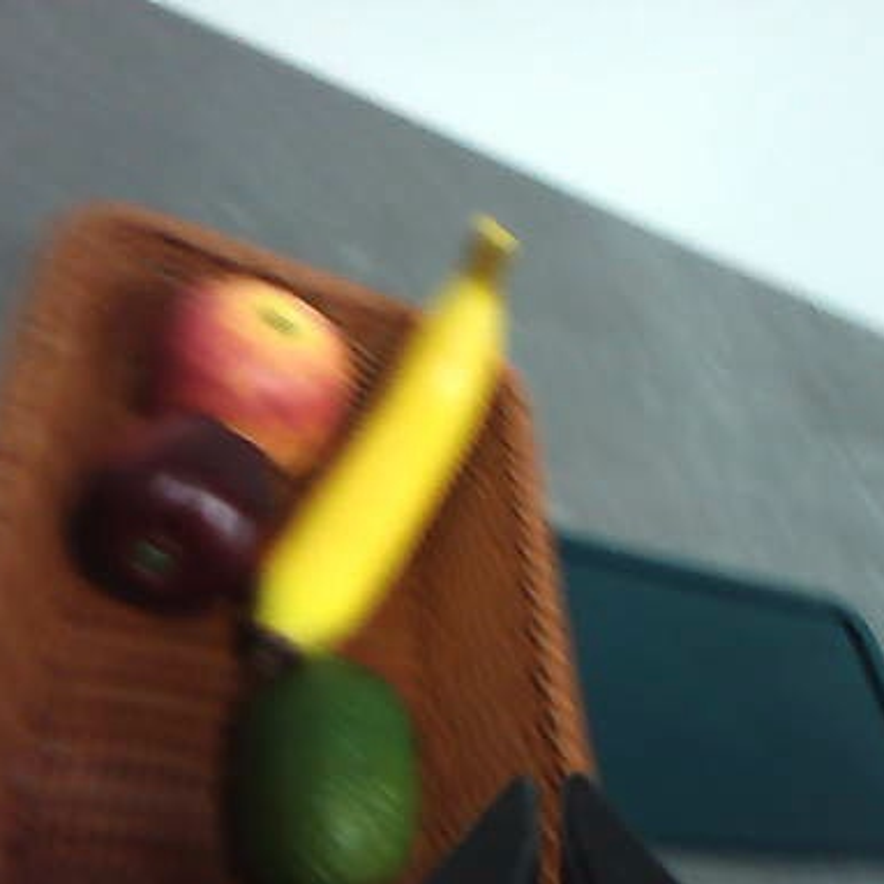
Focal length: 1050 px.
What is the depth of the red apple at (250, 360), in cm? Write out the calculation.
Physical span: about 6.6 cm
Opposite edges: (173, 319), (344, 410)
Apparent span = sqrt((344 - 173)^2 + (410 - 319)^2) = 194 px
Distance = focal length * physical span / apparent span = 1050 * 6.6 / 194 = 35.7 cm
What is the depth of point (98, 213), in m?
0.384
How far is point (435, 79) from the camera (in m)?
0.679
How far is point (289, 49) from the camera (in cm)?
65.5
